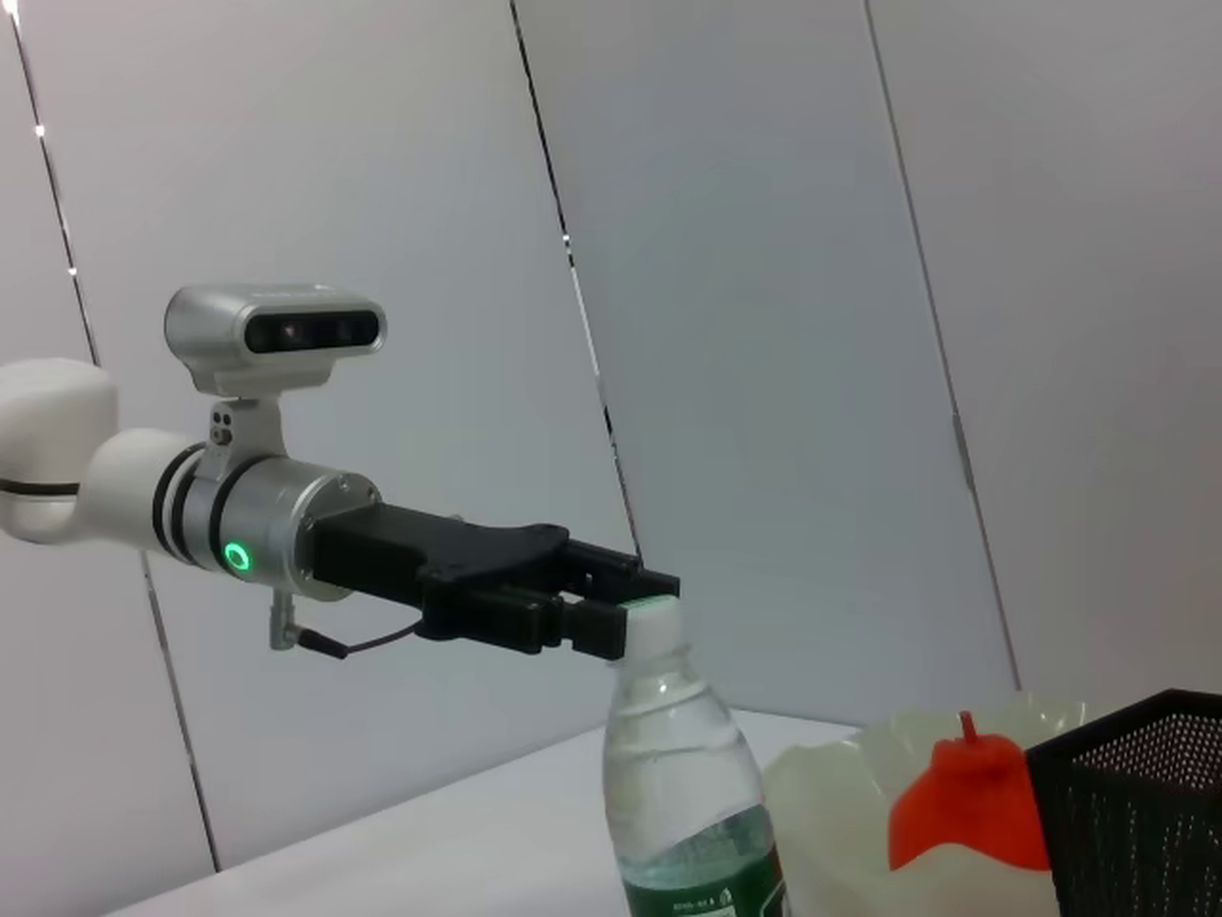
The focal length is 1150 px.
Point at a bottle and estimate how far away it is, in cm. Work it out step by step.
Position in the image: (690, 822)
Edge pixels: (603, 781), (749, 751)
Size in the image = √((749 − 603)² + (781 − 751)²) = 149 px
Real size ≈ 5.8 cm
Distance = focal length × real size ÷ size in the image = 1150 × 5.8 ÷ 149 = 44.8 cm
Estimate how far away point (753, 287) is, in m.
0.866
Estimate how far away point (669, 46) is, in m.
0.891
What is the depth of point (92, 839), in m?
0.850
